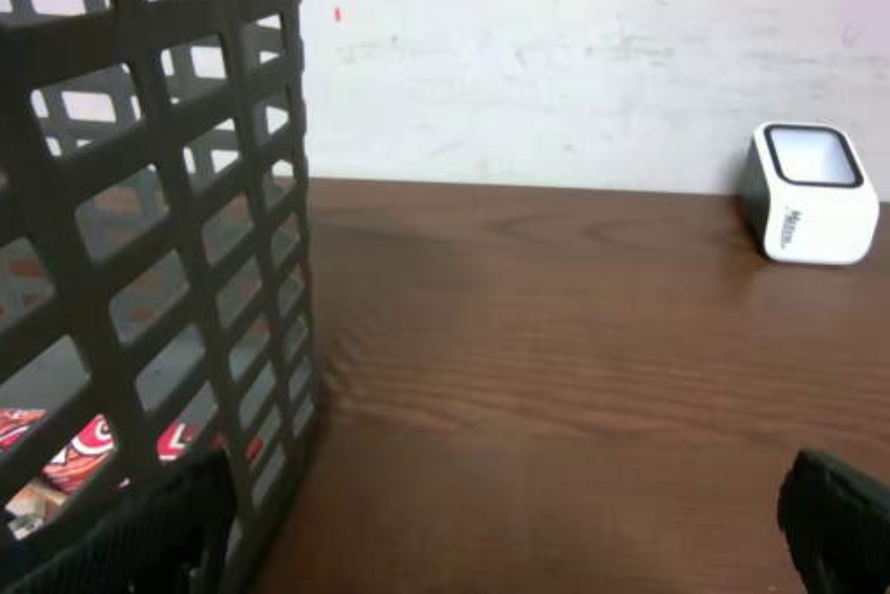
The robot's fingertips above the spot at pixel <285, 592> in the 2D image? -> yes
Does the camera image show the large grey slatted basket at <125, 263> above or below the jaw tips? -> above
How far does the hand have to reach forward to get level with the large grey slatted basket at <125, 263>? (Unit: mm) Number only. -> 42
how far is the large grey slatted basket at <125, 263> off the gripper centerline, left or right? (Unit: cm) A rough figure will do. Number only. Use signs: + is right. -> -8
